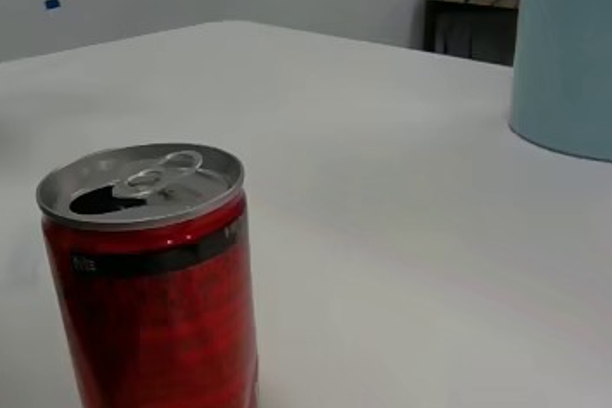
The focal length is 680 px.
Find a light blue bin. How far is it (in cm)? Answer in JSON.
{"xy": [576, 64], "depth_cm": 40.9}
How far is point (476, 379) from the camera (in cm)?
24.9
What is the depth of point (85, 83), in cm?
70.3
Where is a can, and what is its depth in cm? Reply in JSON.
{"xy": [153, 280], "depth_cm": 15.5}
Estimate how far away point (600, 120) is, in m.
0.411
